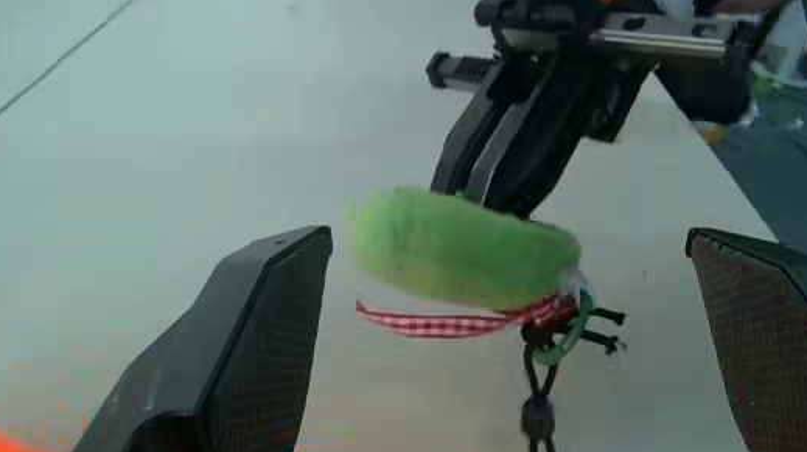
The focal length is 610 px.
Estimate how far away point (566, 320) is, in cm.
15.9
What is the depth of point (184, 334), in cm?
6.7
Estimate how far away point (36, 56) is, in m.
0.350
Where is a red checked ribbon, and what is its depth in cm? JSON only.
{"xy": [554, 311], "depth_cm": 15.4}
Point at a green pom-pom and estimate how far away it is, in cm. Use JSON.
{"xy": [443, 249], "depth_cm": 13.9}
